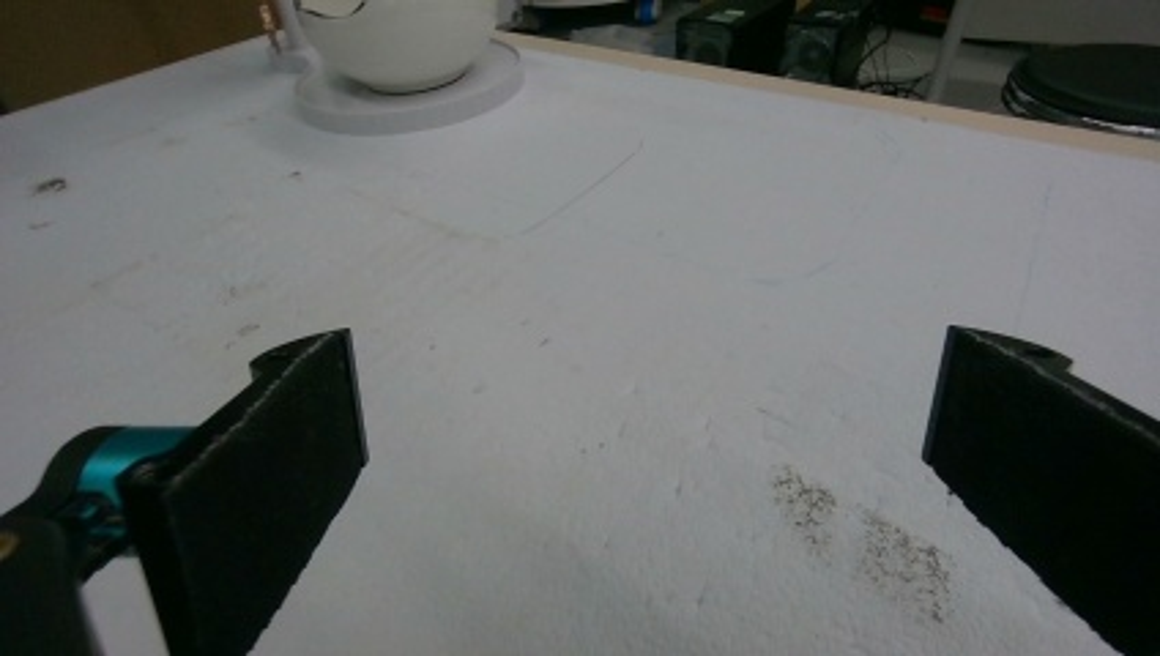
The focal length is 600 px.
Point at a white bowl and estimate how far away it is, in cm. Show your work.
Location: (403, 45)
Opposite edges: (313, 46), (485, 46)
Apparent span = 485 − 313 = 172 px
Real span ≈ 11.1 cm
Distance = focal length × real span ÷ apparent span = 600 × 11.1 ÷ 172 = 38.7 cm
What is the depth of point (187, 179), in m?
0.361
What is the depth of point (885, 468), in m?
0.181
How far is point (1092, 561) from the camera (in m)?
0.066
